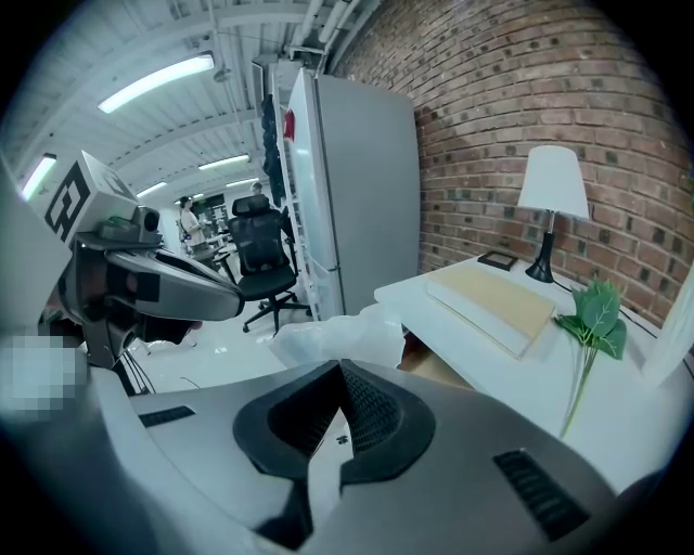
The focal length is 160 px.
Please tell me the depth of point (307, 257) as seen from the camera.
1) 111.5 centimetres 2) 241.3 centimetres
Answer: 1) 111.5 centimetres
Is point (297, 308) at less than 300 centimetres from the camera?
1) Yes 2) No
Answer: 1) Yes
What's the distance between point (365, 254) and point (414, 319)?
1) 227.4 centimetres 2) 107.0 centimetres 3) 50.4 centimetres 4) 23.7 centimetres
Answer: 3) 50.4 centimetres
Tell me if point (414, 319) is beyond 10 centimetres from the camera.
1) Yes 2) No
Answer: 1) Yes
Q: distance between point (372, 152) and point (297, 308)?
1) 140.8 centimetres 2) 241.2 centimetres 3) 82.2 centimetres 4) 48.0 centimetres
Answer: 1) 140.8 centimetres
